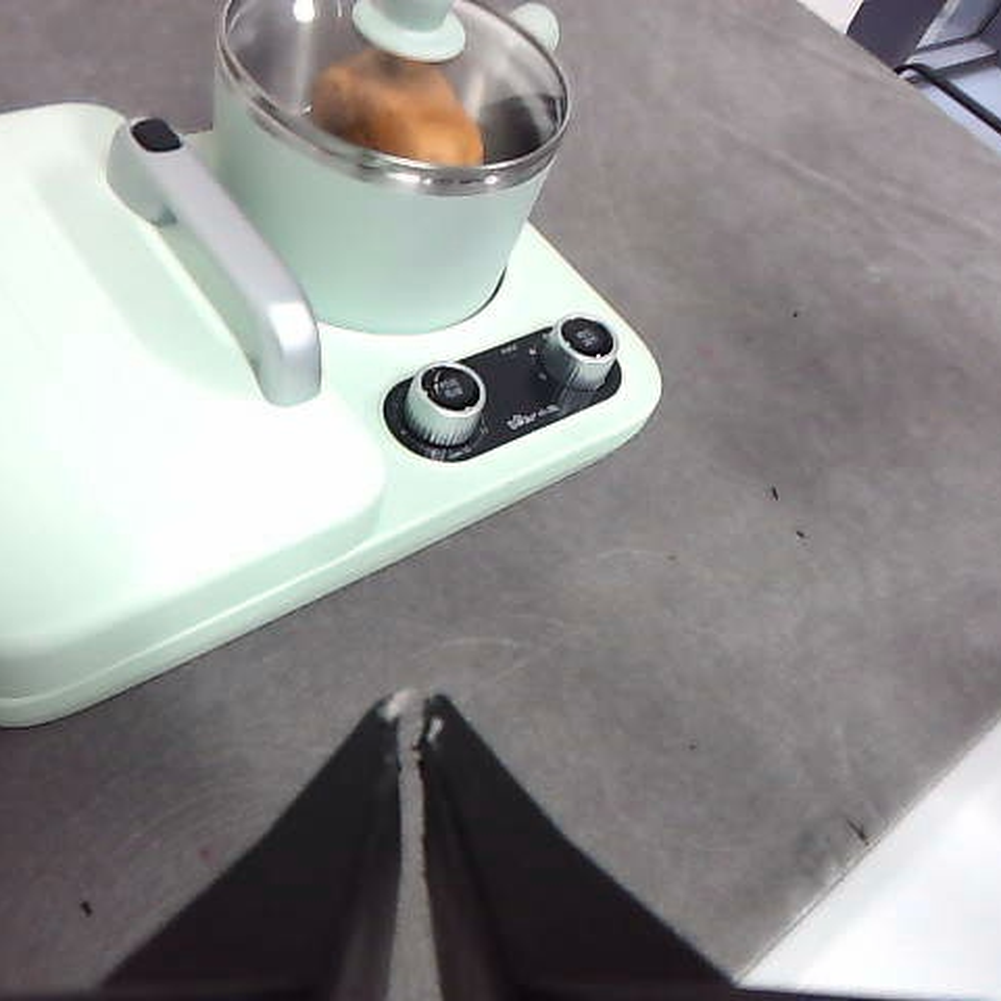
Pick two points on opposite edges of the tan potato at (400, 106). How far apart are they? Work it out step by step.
True span: about 7.5 cm
Opposite edges: (315, 85), (479, 127)
Span in the image = sqrt((479 - 315)^2 + (127 - 85)^2) = 169 px
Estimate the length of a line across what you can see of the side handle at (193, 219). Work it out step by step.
True span: about 13.3 cm
Opposite edges: (125, 126), (318, 390)
Span in the image = sqrt((318 - 125)^2 + (390 - 126)^2) = 327 px
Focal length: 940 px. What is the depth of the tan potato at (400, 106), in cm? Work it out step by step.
Distance from the camera = focal length * true span / span in the image = 940 * 7.5 / 169 = 41.7 cm
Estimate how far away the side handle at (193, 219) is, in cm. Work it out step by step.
Distance from the camera = focal length * true span / span in the image = 940 * 13.3 / 327 = 38.2 cm
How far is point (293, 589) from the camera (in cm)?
36.1
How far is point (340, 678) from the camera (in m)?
0.400
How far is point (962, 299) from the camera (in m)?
0.682
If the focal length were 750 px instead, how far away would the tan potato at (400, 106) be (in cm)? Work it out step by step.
Distance from the camera = focal length * true span / span in the image = 750 * 7.5 / 169 = 33.3 cm
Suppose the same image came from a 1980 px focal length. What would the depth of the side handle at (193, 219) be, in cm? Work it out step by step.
Distance from the camera = focal length * true span / span in the image = 1980 * 13.3 / 327 = 80.5 cm
